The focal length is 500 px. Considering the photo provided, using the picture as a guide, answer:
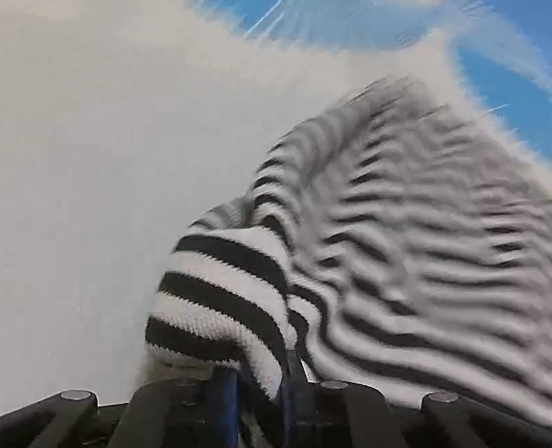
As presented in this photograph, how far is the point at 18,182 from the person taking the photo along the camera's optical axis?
11.16 inches

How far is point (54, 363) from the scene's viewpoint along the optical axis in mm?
226

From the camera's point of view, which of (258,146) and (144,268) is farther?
(258,146)

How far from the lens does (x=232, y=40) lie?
1.337 ft

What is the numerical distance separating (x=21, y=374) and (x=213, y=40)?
0.304 m

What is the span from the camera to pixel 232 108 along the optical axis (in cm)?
35.5

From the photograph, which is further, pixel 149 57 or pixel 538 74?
pixel 538 74

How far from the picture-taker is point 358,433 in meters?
0.081

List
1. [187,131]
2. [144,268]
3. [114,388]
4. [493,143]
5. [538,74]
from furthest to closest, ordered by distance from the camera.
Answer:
[538,74] > [493,143] > [187,131] > [144,268] > [114,388]

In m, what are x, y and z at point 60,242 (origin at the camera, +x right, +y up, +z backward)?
(-0.122, -0.010, -0.266)

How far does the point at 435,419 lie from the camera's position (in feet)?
0.280

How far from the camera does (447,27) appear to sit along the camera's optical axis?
50.8 centimetres

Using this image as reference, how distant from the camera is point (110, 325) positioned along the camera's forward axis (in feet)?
0.800

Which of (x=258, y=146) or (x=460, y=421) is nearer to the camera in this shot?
(x=460, y=421)

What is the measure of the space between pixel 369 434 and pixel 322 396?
0.023m

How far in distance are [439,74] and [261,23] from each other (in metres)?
0.171

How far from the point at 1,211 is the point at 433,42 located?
427 millimetres

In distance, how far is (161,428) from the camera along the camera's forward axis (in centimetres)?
8.2

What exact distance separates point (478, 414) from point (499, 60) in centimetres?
50.6

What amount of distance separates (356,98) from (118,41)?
0.198m

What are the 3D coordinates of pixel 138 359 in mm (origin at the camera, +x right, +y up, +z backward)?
(-68, -67, -236)

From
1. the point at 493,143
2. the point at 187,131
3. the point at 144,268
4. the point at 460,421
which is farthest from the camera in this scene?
the point at 493,143

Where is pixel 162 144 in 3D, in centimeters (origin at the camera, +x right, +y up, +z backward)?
(-7.5, 5.3, -32.3)
